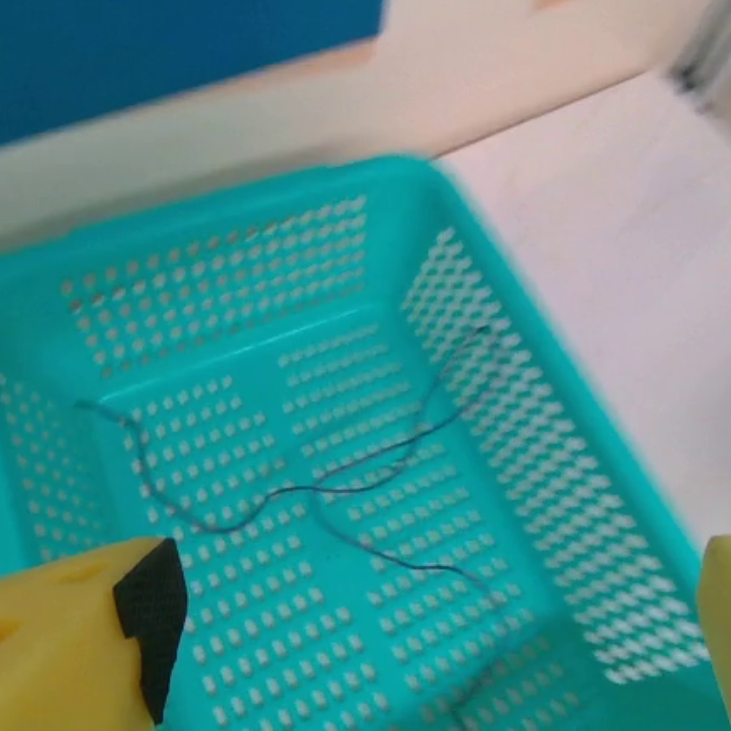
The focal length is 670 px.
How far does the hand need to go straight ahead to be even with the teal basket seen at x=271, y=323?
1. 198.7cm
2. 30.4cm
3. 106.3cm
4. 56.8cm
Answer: 2
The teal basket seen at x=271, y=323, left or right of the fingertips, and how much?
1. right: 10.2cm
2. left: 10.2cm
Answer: 2
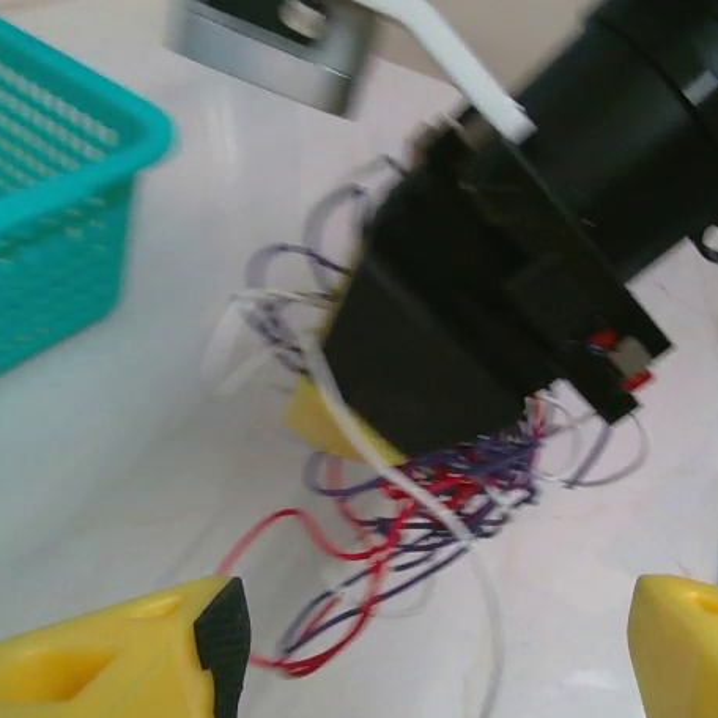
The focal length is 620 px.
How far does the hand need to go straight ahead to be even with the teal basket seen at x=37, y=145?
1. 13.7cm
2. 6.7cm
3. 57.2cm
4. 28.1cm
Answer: 4
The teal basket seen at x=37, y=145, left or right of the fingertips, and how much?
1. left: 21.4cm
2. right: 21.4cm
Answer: 1
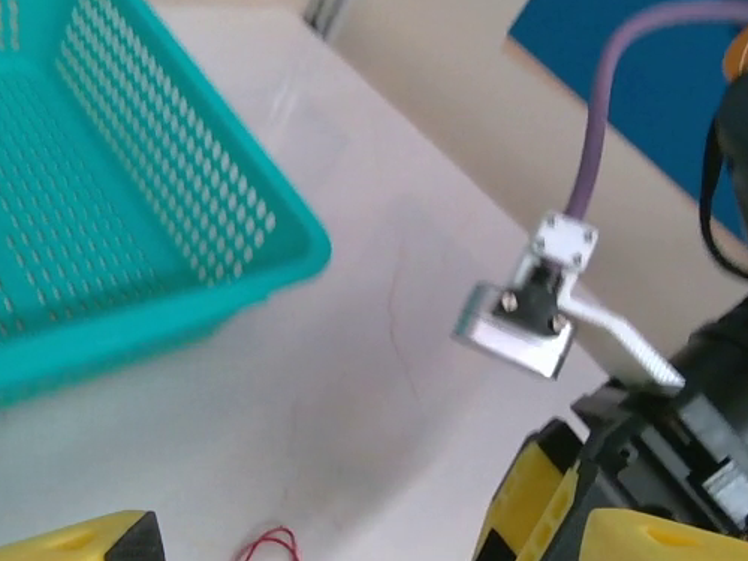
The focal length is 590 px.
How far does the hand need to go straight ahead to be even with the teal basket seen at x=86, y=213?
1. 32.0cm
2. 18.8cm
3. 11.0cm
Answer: 1
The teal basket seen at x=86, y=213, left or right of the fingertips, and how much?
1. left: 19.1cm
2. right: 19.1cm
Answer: 1
